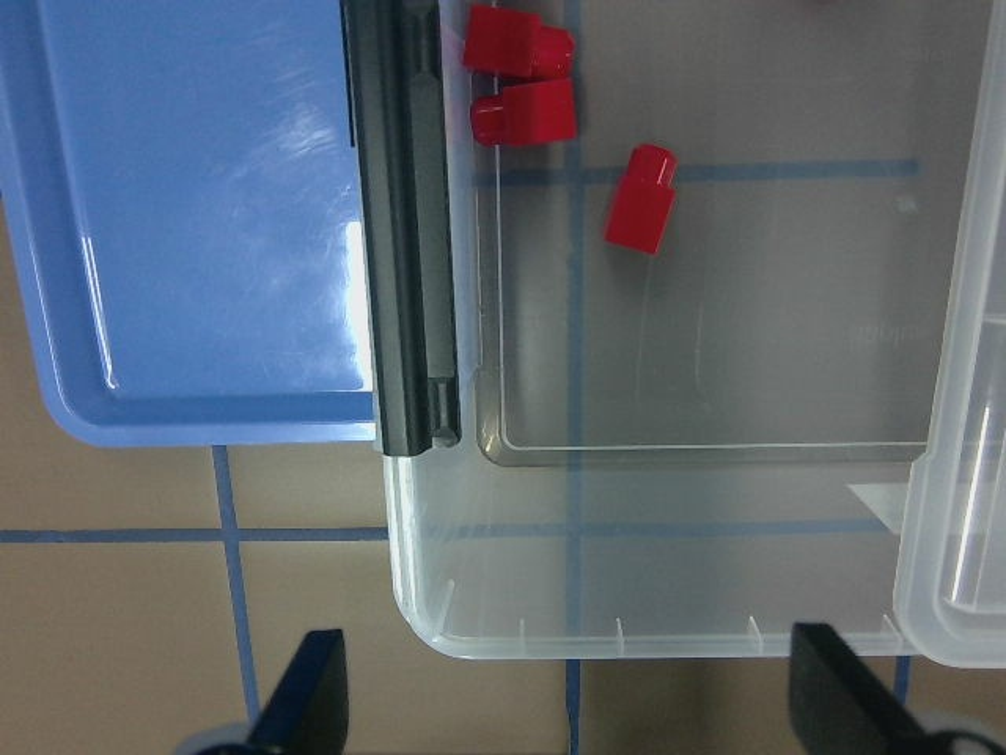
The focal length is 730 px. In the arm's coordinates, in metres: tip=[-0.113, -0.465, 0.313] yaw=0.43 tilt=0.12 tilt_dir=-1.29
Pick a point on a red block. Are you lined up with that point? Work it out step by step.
Red block: at (645, 200)
Where the gripper would land: (537, 359)
Error right in the picture ≈ 0.060 m
Error up in the picture ≈ 0.096 m
Picture right, in the arm's axes = (cos(yaw), sin(yaw)) = (cos(0.43), sin(0.43)) = (0.909, 0.417)
Picture up, in the arm's axes = (-sin(yaw), cos(yaw)) = (-0.417, 0.909)
Move = error right * picture right + error up * picture up = 0.060 * (0.909, 0.417) + 0.096 * (-0.417, 0.909) = (0.015, 0.112) m
Target = tip + move = (-0.113, -0.465) + (0.015, 0.112) = (-0.098, -0.353) m
Distance to move = sqrt(0.015^2 + 0.112^2) = 0.113 m
Lined up (within 0.02 m)? 0.113 >= 0.02, so no
